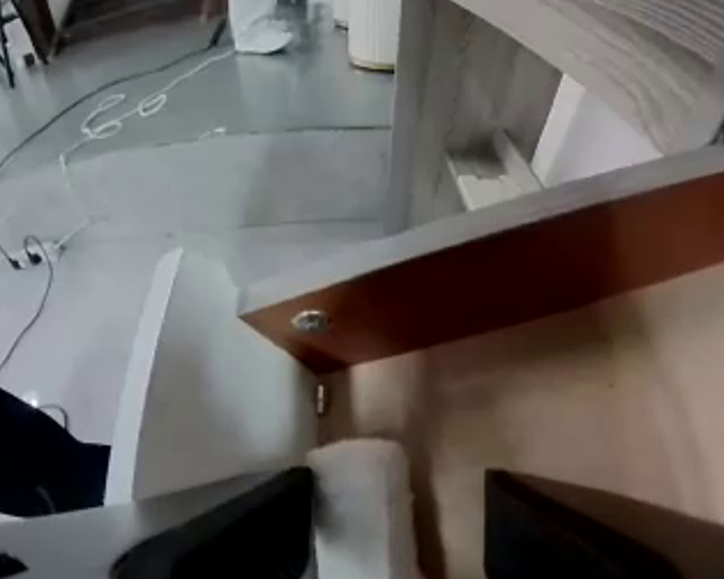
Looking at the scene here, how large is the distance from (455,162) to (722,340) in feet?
2.266

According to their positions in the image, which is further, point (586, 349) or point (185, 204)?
point (185, 204)

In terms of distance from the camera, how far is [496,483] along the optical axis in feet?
0.263

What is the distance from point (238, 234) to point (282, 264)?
7.03 inches

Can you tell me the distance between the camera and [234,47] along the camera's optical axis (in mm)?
1223

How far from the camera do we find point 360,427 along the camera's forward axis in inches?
5.55

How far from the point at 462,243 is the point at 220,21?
221.3 cm

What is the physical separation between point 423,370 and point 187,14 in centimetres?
269.1

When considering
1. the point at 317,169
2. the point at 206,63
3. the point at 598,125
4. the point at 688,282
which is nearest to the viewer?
the point at 688,282

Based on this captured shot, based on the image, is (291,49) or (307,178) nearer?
(307,178)

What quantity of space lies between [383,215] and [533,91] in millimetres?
495

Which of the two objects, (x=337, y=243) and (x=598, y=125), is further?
(x=337, y=243)

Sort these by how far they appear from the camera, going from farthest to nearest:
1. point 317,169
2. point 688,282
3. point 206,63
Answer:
1. point 206,63
2. point 317,169
3. point 688,282

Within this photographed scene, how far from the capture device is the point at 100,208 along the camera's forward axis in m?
0.847

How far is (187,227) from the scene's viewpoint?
0.941 m

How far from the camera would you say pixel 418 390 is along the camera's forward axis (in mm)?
138

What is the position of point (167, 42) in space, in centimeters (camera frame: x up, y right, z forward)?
(117.9, -95.8, 138.4)

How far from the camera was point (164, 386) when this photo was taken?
8.6 cm

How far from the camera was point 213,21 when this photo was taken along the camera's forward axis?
62.78 inches

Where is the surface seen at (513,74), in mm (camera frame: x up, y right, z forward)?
(435, 294, 595)

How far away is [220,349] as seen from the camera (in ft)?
0.361

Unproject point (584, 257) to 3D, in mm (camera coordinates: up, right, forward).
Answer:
(11, 73, 100)

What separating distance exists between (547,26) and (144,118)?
1037 millimetres
